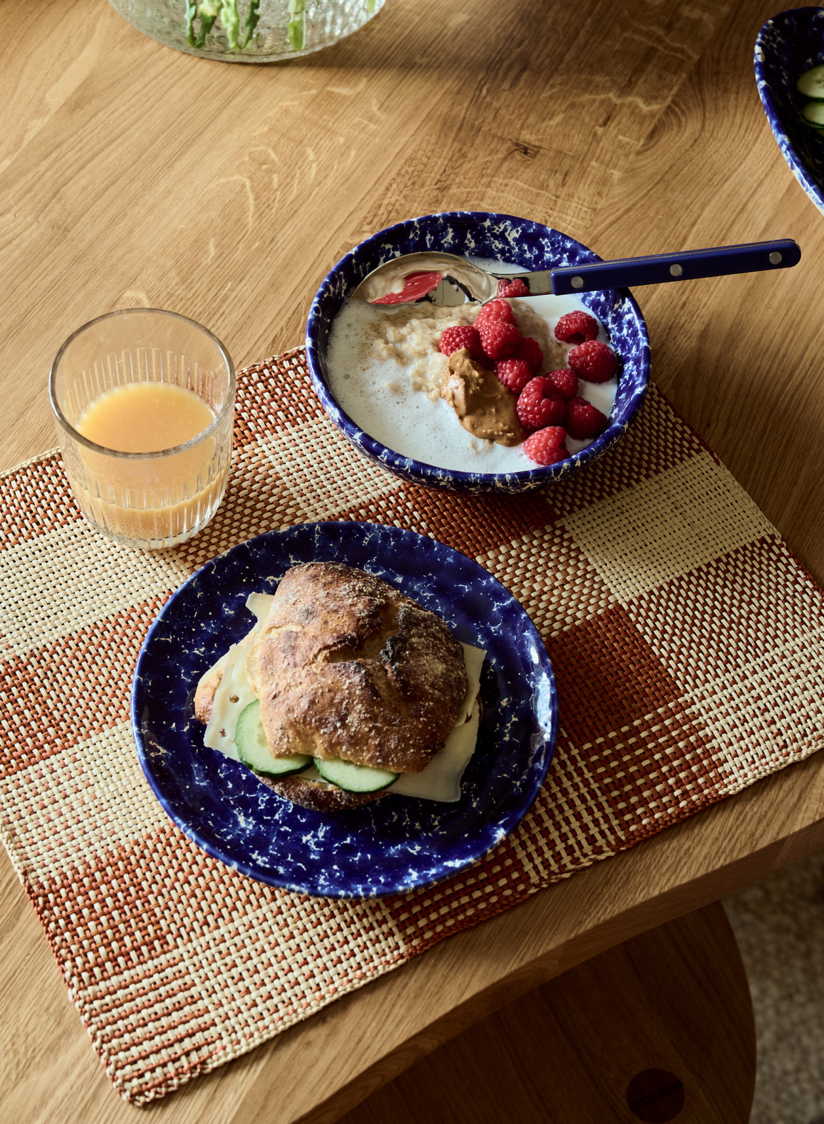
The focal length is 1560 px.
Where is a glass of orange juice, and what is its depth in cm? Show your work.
Position in the image: (145, 423)
Opposite edges: (134, 308), (156, 549)
Span in pixels = √((156 − 134)² + (549 − 308)²) = 242 px
True span ≈ 11.6 cm
Depth = focal length × true span ÷ span in pixels = 1560 × 11.6 ÷ 242 = 74.8 cm
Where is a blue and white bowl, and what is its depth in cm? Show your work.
Position in the image: (481, 245)
Opposite edges: (316, 296), (647, 370)
Span in pixels = √((647 − 316)² + (370 − 296)²) = 339 px
True span ≈ 17.5 cm
Depth = focal length × true span ÷ span in pixels = 1560 × 17.5 ÷ 339 = 80.5 cm
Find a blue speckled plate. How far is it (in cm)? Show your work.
Position in the image: (391, 819)
Opposite edges: (132, 715), (553, 728)
Span in pixels = √((553 − 132)² + (728 − 715)²) = 421 px
True span ≈ 18.5 cm
Depth = focal length × true span ÷ span in pixels = 1560 × 18.5 ÷ 421 = 68.6 cm
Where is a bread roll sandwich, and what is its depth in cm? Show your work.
Position in the image: (345, 692)
Opposite edges: (208, 670), (478, 717)
Span in pixels = √((478 − 208)² + (717 − 670)²) = 274 px
True span ≈ 11.6 cm
Depth = focal length × true span ÷ span in pixels = 1560 × 11.6 ÷ 274 = 66.0 cm
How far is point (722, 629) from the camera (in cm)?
75.2
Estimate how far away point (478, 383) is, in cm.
77.3
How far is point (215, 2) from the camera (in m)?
0.892
